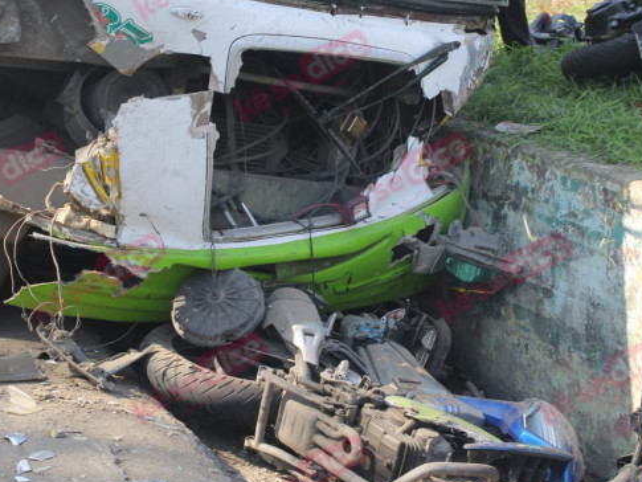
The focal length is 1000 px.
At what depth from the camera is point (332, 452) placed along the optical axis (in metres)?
3.83

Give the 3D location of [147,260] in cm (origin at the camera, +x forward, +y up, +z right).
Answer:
(402, -8, -70)

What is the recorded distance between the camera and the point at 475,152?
5.35 metres

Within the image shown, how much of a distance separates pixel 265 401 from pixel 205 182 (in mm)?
911

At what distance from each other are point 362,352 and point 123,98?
153cm

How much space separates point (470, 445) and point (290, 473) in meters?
0.76

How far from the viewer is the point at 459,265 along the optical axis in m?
4.80

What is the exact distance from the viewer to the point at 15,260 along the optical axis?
4035mm

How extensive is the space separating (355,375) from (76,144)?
1.58 m

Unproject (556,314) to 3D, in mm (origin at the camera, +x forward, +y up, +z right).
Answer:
(4746, -341, 1096)

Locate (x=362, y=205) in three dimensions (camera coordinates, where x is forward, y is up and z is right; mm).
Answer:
(4639, 162, 188)

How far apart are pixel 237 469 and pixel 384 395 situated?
70 centimetres

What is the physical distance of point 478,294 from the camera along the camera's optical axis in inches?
205

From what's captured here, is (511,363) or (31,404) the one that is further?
(511,363)

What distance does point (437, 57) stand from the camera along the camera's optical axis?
183 inches

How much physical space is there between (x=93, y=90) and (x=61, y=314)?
96cm

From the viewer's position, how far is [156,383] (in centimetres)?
419

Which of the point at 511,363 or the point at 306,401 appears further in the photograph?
the point at 511,363

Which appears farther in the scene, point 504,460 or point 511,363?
point 511,363

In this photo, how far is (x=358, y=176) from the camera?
492 cm

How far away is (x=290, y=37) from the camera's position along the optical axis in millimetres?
4220
